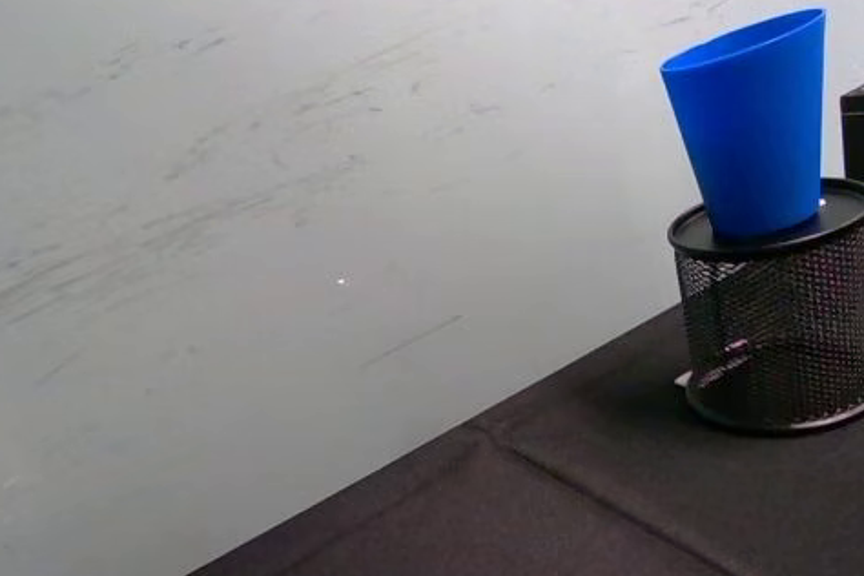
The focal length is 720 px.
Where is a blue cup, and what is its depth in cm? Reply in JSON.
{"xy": [744, 88], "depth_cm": 29.3}
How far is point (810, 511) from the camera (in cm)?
29.6
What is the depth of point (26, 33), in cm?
55.9
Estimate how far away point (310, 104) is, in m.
0.639
